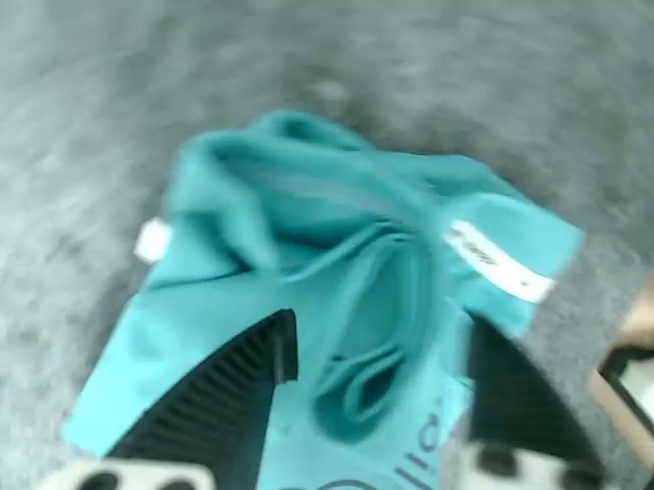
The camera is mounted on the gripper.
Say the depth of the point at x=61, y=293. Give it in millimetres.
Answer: approximately 189 mm
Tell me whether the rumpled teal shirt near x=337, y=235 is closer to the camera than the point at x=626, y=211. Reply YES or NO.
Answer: YES
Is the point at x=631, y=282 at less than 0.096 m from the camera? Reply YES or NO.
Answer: NO
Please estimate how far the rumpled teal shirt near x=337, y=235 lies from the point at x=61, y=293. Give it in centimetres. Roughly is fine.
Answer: approximately 12 cm
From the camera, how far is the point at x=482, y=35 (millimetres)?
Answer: approximately 153 mm
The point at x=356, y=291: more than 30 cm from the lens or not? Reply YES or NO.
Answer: NO
